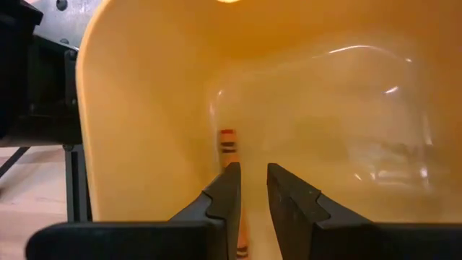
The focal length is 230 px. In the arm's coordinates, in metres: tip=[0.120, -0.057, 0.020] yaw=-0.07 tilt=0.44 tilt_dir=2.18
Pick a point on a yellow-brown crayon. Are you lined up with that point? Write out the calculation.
Yellow-brown crayon: at (228, 137)
Spot straight below the gripper: (264, 164)
Gap right in the picture ≈ -0.021 m
Gap up in the picture ≈ 0.016 m
Picture right, in the arm's axes = (cos(yaw), sin(yaw)) = (cos(-0.07), sin(-0.07)) = (0.998, -0.070)
Picture up, in the arm's axes = (-sin(yaw), cos(yaw)) = (0.070, 0.998)
Move = gap right · picture right + gap up · picture up = -0.021 · (0.998, -0.070) + 0.016 · (0.070, 0.998) = (-0.020, 0.017) m
Target = tip + move = (0.120, -0.057) + (-0.020, 0.017) = (0.100, -0.040) m
Distance to move = √((-0.020)² + 0.017²) = 0.026 m
Lined up (within 0.02 m)? 0.026 ≥ 0.02, so no
